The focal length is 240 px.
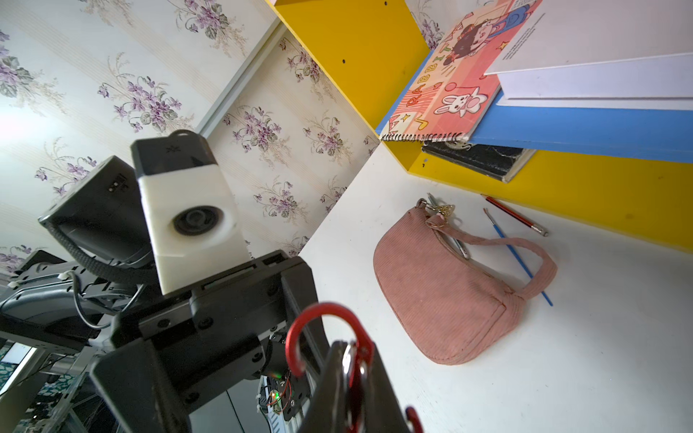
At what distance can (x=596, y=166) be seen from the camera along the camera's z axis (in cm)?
31.8

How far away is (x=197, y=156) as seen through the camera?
0.108m

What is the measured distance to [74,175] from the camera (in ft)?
1.742

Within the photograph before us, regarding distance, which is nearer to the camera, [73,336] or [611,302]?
[611,302]

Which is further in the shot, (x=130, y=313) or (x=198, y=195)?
(x=130, y=313)

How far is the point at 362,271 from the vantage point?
1.762 feet

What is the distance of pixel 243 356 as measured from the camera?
16.2 centimetres

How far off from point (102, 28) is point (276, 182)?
445 mm

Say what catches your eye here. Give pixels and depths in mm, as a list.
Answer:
- bag (442, 300): 376 mm
- pencil (514, 215): 364 mm

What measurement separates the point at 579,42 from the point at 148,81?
2.396ft

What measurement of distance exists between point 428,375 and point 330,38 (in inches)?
20.46

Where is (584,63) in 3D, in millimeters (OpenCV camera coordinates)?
(201, -120, 206)

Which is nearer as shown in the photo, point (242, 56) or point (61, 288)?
point (61, 288)

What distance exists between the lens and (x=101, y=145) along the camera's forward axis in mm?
534

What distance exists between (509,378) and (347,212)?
489 millimetres

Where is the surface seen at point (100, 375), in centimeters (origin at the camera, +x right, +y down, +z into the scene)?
(-10.6, 6.3, 10.3)

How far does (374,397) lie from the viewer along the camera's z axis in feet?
0.211

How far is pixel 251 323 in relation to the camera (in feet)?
0.536
